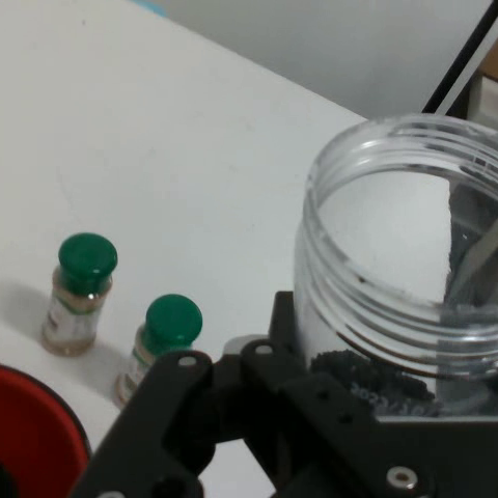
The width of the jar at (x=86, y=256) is 3.3 cm.
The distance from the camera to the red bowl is 38.6 cm.
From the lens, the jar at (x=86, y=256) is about 40.4 cm away.
